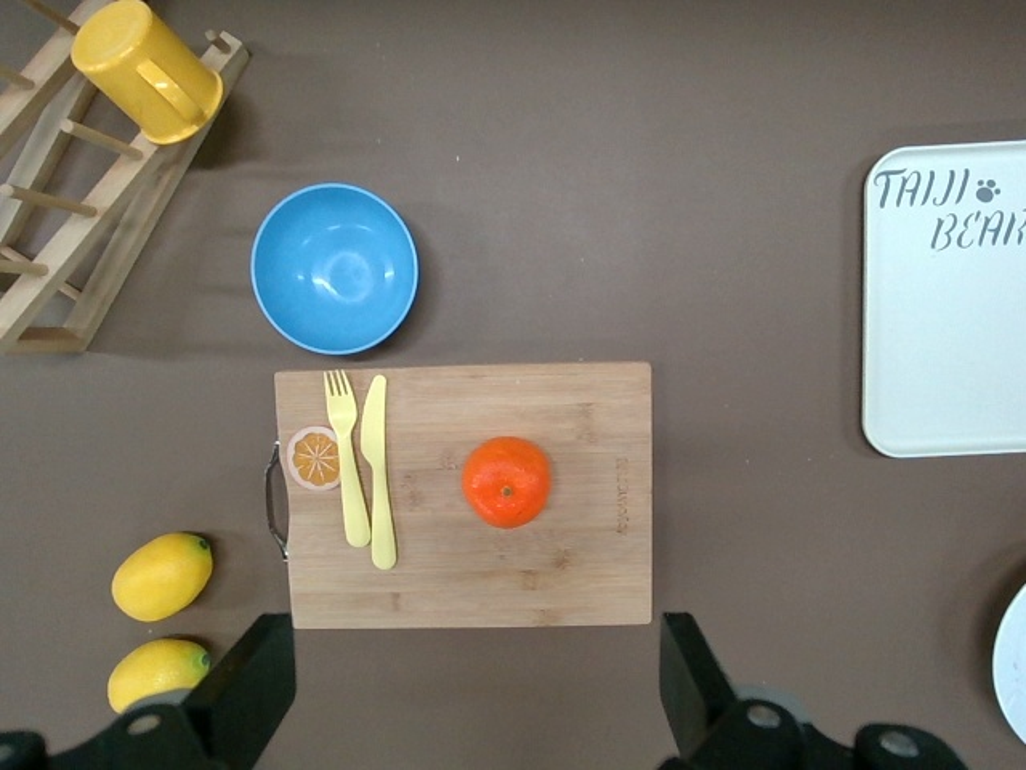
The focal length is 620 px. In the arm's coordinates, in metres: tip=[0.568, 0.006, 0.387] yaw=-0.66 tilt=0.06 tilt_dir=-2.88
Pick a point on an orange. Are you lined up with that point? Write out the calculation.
Orange: at (508, 482)
Where the gripper would land: (522, 404)
Error right in the image: about -0.009 m
Error up in the image: about -0.052 m
Image right, in the arm's axes = (cos(yaw), sin(yaw)) = (cos(-0.66), sin(-0.66)) = (0.790, -0.613)
Image up, in the arm's axes = (-sin(yaw), cos(yaw)) = (0.613, 0.790)
Move = error right * image right + error up * image up = -0.009 * (0.790, -0.613) + (-0.052) * (0.613, 0.790) = (-0.039, -0.036) m
Target = tip + move = (0.568, 0.006) + (-0.039, -0.036) = (0.529, -0.030) m
Length of the move = sqrt((-0.039)^2 + (-0.036)^2) = 0.053 m
Lined up (within 0.02 m)? 0.053 >= 0.02, so no
